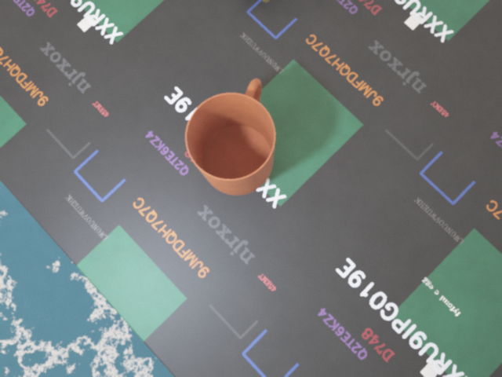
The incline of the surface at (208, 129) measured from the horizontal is 90 deg.
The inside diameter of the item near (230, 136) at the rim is 9.7 centimetres.
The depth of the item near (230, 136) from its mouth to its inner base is 11.6 centimetres.
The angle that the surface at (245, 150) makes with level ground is 0 deg.
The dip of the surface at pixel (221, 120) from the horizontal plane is 90 deg.
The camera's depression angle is 81 deg.
